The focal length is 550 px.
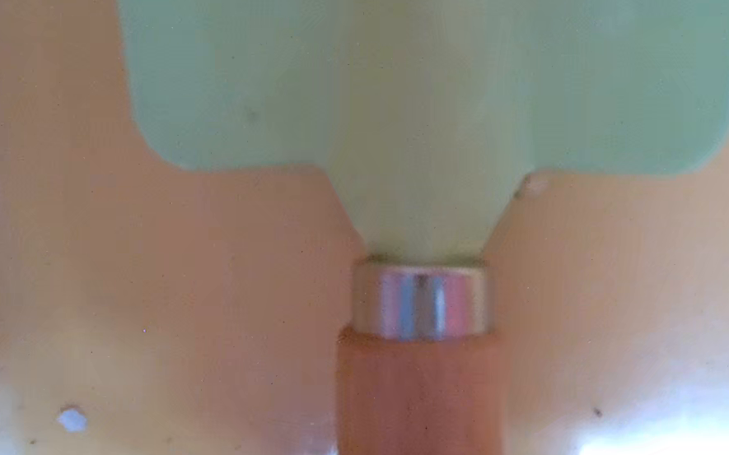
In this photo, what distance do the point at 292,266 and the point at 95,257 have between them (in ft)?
0.110

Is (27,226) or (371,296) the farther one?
(27,226)

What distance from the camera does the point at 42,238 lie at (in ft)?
0.321

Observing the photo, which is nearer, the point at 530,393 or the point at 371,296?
the point at 371,296

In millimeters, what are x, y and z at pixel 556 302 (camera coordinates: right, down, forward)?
(31, 11, 86)

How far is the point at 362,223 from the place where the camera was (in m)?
0.073

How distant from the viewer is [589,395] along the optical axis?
88 millimetres

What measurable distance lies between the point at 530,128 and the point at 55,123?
7.3 centimetres

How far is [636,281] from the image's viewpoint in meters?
0.083

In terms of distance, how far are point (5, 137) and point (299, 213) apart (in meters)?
0.049

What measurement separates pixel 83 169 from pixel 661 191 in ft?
0.294

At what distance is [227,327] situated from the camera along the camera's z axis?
97 millimetres

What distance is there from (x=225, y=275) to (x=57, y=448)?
4.9 cm

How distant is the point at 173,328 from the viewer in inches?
3.89

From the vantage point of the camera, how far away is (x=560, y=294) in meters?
0.086

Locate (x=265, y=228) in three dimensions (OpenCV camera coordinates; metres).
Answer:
(-0.015, 0.000, 0.091)

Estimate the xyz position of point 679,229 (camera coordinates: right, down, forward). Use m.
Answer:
(0.048, 0.000, 0.079)

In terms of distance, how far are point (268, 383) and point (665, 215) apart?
0.230 feet

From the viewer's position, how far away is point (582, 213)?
0.266 feet

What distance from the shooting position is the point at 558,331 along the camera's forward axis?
0.087 meters
